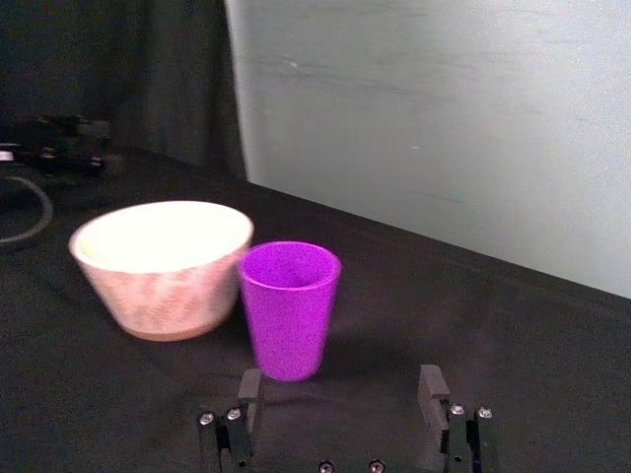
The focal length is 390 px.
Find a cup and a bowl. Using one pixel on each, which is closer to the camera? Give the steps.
Cup: pixel (290, 278), depth ≈ 29.1 cm
Bowl: pixel (159, 261), depth ≈ 36.3 cm
Comparison: 29.1 < 36.3
Answer: cup
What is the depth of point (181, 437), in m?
0.228
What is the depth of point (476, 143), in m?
0.698
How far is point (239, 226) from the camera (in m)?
0.339
